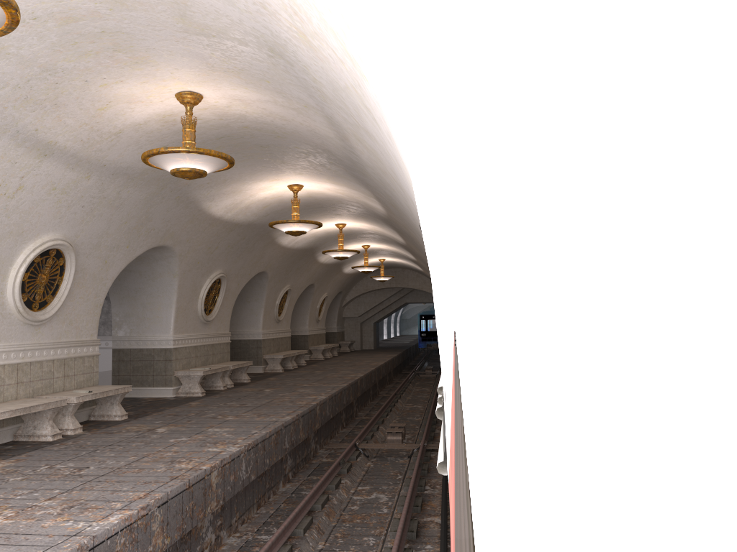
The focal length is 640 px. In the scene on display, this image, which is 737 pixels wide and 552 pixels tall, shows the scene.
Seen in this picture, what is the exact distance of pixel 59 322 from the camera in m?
9.12

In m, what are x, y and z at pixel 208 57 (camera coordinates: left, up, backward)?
(1.51, 2.06, -6.01)

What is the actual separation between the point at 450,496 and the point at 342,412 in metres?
13.1

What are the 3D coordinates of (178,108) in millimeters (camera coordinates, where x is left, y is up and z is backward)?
(2254, 1982, -7559)

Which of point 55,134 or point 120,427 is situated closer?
point 55,134

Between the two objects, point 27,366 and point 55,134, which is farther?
point 27,366

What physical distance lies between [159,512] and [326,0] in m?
4.42

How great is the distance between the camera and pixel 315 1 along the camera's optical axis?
2855mm

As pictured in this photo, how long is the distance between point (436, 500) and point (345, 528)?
1.44m

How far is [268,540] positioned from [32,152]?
5089mm

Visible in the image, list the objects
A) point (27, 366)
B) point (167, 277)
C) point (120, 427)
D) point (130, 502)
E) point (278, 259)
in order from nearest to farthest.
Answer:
point (130, 502) → point (27, 366) → point (120, 427) → point (167, 277) → point (278, 259)

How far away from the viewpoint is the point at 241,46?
542 centimetres

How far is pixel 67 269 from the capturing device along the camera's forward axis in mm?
8951

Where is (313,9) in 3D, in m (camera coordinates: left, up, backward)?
(0.27, 1.30, -3.10)

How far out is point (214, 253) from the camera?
44.6 feet

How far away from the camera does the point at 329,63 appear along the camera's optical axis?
159 inches

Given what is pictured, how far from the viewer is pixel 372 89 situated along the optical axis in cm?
288

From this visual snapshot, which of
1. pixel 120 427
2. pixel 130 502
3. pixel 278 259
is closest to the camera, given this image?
pixel 130 502

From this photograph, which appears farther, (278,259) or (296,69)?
(278,259)

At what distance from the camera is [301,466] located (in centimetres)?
1077

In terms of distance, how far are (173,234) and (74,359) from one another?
9.44 feet

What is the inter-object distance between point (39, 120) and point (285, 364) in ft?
45.9

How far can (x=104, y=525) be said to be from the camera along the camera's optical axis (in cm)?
458
